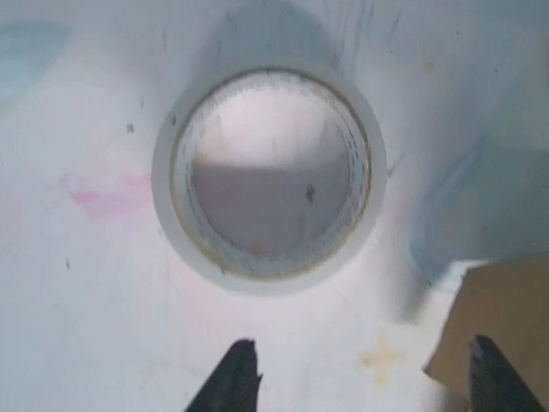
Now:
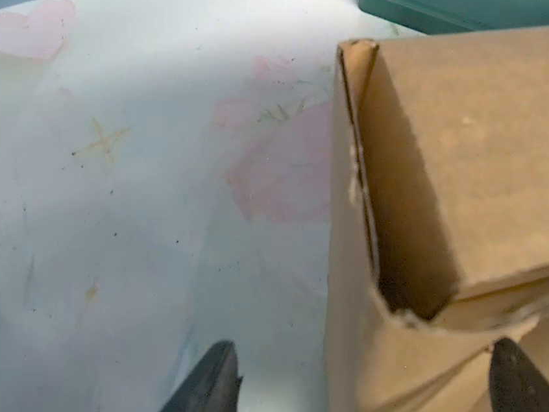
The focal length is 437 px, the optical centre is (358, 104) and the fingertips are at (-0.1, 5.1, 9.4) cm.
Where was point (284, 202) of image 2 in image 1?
out of view
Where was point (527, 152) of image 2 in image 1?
out of view
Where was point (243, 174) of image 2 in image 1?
out of view
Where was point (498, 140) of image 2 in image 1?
out of view
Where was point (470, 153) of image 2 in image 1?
out of view
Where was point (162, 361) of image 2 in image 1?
[455, 147]
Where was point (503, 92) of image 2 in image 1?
out of view
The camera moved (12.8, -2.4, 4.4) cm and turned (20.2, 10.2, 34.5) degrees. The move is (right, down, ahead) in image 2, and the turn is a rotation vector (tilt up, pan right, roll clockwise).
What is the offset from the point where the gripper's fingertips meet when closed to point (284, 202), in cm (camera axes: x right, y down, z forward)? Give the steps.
Match in image 1: out of view, so can't triangulate
Estimated depth ≈ 23.5 cm
Right of the camera ≈ -4.0 cm
Down from the camera ≈ 4.9 cm
From the fingertips = (right, down, depth) − fingertips = (-4.0, 4.9, 23.5) − (-0.1, 5.1, 9.4) = (-3.9, -0.2, 14.1) cm
Between the fingers? no
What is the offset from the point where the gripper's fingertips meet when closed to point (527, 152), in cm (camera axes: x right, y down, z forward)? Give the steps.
Match in image 1: out of view, so can't triangulate
Estimated depth ≈ 8.5 cm
Right of the camera = (x − centre x) × depth ÷ focal length = (527 − 358) × 8.5 ÷ 437 = 3.3 cm
Down from the camera = (y − centre y) × depth ÷ focal length = (152 − 104) × 8.5 ÷ 437 = 0.9 cm
From the fingertips = (right, down, depth) − fingertips = (3.3, 0.9, 8.5) − (-0.1, 5.1, 9.4) = (3.4, -4.2, -0.9) cm
Between the fingers? no
